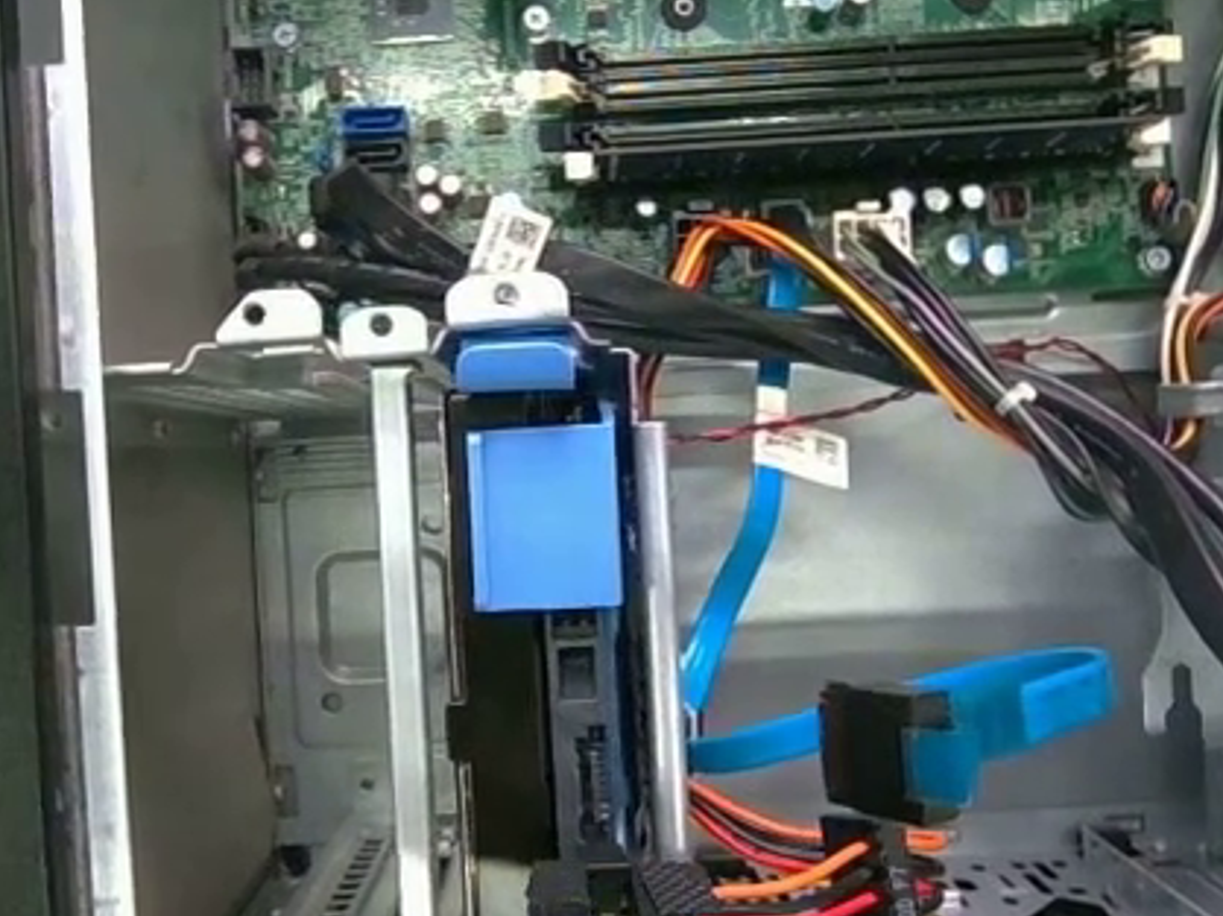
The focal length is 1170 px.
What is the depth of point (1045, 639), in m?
0.32
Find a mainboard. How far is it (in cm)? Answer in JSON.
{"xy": [650, 24], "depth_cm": 30.5}
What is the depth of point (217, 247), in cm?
28.1
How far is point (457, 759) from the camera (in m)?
0.17
